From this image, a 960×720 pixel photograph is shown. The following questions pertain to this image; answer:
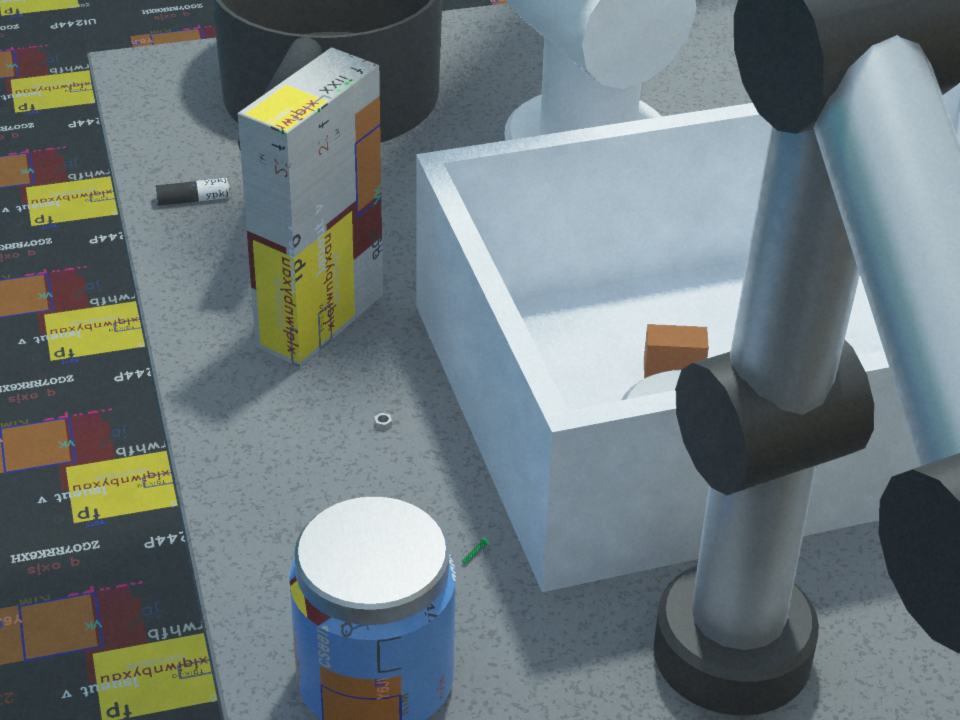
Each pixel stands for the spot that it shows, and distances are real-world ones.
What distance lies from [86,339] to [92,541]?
1.163 ft

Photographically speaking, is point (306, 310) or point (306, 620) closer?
point (306, 620)

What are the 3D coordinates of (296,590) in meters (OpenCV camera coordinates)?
(-0.090, 0.113, 0.897)

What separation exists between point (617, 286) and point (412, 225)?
154 mm

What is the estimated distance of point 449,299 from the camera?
1.101 meters

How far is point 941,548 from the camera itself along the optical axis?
0.604 meters

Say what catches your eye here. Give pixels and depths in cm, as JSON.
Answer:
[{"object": "jar", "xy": [373, 612], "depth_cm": 86.9}, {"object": "nut", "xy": [383, 418], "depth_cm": 111.1}]

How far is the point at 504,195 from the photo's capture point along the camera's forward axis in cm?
114.2

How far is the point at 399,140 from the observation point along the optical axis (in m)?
1.345

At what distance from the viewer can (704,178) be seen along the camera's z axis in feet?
3.878

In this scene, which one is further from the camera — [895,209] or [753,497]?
[753,497]

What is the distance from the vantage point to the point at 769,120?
2.385 ft

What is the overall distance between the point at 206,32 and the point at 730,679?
213.2 cm

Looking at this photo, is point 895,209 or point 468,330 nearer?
point 895,209

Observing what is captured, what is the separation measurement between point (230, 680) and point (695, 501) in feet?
0.877

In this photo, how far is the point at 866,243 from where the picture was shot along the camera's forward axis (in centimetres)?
66.6

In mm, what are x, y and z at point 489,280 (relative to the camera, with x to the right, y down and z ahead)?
(5, -45, 1025)

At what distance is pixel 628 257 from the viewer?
1206 mm
